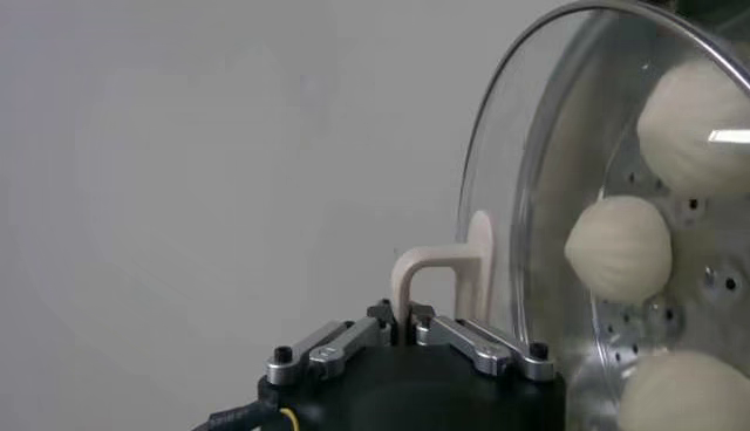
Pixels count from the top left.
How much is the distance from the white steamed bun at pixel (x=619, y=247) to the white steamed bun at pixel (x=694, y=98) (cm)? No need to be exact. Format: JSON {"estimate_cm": 10}
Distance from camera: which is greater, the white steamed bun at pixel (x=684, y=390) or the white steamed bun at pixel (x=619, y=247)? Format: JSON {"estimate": "white steamed bun at pixel (x=619, y=247)"}
